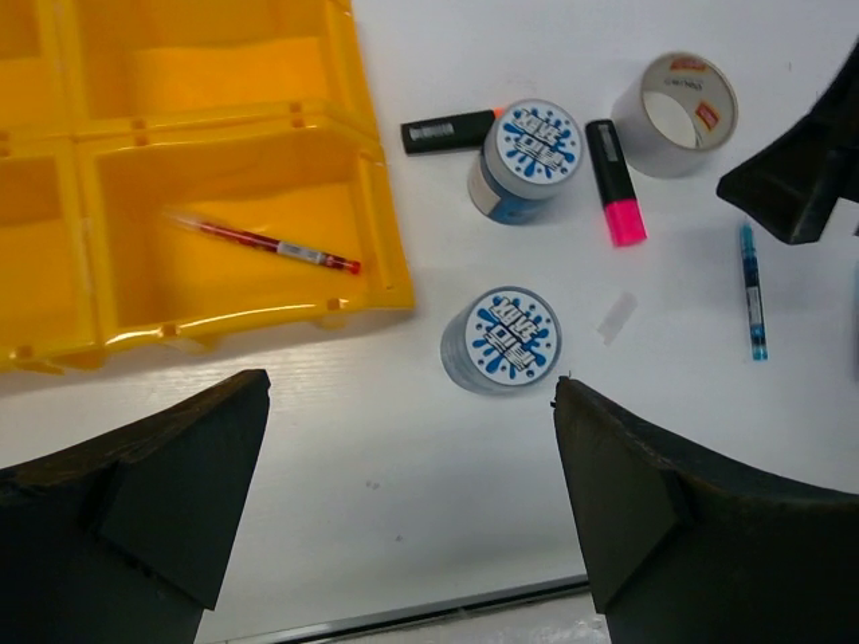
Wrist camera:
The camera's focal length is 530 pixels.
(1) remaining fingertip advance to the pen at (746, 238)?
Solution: 25.5 cm.
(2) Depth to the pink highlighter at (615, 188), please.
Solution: 41.1 cm.
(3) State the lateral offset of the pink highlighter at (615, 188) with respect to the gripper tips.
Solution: Right 14.9 cm.
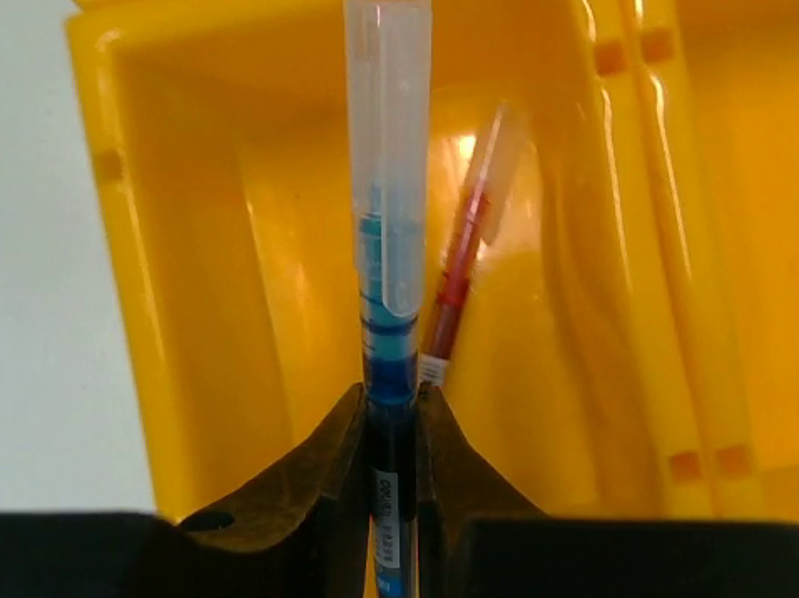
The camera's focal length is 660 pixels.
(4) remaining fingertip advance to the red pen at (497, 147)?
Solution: 9.2 cm.
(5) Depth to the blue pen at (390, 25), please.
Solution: 8.0 cm.
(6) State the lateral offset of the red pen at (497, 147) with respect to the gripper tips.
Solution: Right 2.9 cm.
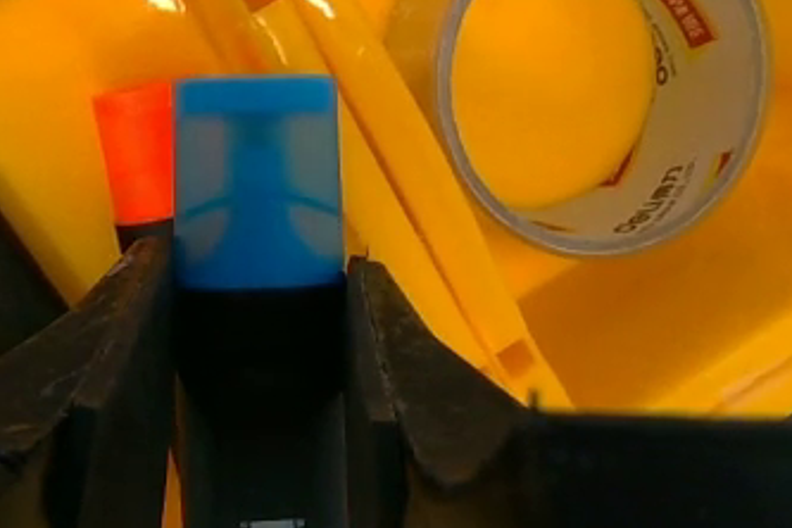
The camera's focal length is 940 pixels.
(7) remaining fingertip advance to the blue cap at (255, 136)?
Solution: 0.8 cm.
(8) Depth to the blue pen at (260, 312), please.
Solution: 13.6 cm.
